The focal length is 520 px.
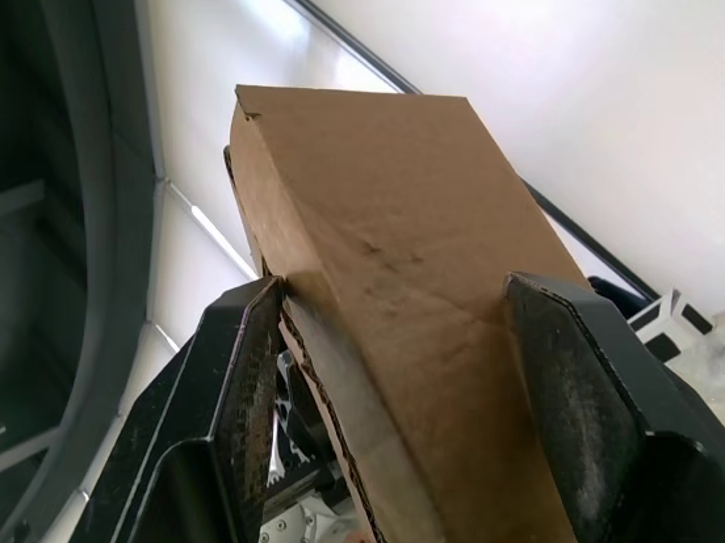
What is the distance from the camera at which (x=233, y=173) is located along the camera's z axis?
12.9 centimetres

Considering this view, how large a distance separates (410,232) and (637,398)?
56 millimetres

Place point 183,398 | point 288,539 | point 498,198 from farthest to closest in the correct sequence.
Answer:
1. point 288,539
2. point 498,198
3. point 183,398

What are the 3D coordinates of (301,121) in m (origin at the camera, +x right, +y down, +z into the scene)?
(-0.013, -0.033, 0.111)

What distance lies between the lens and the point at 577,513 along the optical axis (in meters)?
0.075

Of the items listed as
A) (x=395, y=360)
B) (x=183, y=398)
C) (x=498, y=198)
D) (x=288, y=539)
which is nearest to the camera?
(x=183, y=398)

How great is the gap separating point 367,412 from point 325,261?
28mm

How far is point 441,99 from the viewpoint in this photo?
0.449 feet

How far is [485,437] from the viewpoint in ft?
0.290

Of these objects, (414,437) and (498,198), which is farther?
(498,198)

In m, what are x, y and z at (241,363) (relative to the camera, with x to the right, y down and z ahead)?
(-0.017, 0.013, 0.072)

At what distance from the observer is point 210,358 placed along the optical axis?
0.071 meters

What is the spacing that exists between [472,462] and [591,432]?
24 mm

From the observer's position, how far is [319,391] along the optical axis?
11.4cm

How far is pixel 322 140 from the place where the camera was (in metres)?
0.111

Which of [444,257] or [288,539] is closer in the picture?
[444,257]

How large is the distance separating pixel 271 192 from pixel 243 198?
2.0cm

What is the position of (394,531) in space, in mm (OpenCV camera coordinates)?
(6, 47, 93)

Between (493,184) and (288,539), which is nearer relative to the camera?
(493,184)

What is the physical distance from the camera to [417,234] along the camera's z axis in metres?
0.109

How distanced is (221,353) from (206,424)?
12 mm

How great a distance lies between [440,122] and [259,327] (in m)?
0.077

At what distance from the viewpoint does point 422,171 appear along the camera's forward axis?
4.70 inches
